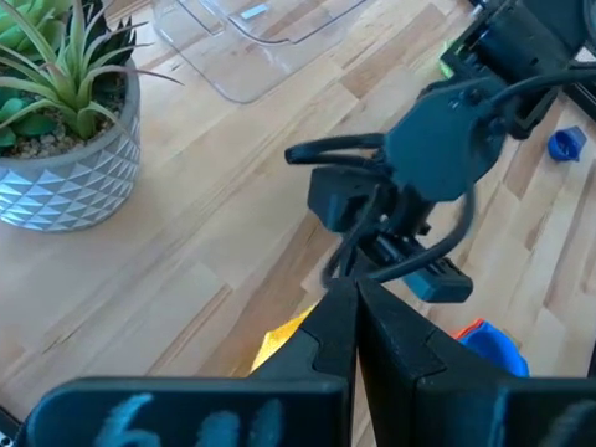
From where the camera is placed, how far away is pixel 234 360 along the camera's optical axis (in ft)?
1.173

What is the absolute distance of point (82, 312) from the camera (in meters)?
0.334

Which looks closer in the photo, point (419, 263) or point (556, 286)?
point (419, 263)

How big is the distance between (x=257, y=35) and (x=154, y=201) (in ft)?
0.846

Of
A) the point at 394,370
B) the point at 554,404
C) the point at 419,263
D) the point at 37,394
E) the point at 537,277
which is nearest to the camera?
the point at 554,404

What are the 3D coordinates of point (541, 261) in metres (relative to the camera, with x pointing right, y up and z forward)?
(0.334, -0.052, 0.529)

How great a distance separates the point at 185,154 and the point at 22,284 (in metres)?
0.180

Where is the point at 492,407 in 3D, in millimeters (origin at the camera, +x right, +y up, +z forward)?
(19, -18, 39)

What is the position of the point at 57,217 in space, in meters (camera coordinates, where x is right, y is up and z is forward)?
(-0.180, 0.004, 0.311)

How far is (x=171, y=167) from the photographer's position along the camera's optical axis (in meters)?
0.404

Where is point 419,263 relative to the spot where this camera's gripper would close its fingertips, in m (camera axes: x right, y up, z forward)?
(0.070, -0.009, 0.176)

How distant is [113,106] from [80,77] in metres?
0.038

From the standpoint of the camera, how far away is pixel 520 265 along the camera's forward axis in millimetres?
513

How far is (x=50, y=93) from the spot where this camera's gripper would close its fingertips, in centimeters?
22.0

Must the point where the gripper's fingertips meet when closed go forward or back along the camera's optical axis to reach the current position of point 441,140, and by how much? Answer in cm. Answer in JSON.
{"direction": "forward", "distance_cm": 11.7}

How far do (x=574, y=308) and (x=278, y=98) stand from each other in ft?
1.563

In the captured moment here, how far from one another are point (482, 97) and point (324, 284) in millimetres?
242

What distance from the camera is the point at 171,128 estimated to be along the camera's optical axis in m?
0.419

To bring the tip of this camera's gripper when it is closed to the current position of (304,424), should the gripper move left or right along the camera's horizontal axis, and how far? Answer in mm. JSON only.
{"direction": "left", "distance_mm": 16}

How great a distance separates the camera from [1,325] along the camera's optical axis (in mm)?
314

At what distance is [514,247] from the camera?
20.49 inches

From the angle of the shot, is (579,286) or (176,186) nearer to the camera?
(176,186)

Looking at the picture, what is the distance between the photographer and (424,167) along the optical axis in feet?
0.763

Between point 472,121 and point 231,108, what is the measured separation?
299mm

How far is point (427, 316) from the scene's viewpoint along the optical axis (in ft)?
1.438

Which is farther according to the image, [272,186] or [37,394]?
[272,186]

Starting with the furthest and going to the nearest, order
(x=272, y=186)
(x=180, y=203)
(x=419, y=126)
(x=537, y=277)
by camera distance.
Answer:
1. (x=537, y=277)
2. (x=272, y=186)
3. (x=180, y=203)
4. (x=419, y=126)
